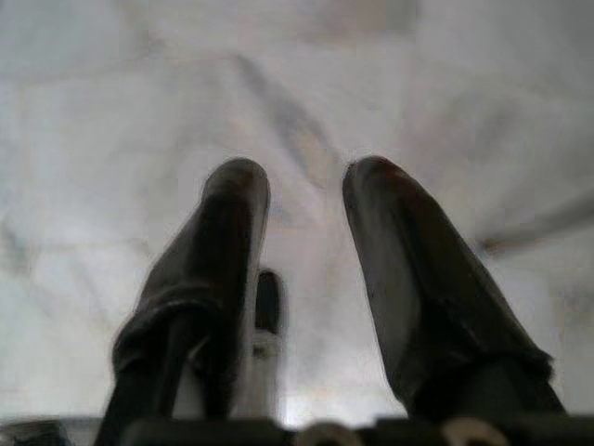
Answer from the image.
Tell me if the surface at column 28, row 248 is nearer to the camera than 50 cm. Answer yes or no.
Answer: No
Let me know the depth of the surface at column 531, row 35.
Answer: 84.5 cm
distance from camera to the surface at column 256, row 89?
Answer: 68.8 cm
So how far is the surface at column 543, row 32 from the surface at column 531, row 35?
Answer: 2.9 cm
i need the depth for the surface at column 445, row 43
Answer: 81.8 cm
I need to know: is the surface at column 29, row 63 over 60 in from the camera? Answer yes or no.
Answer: No
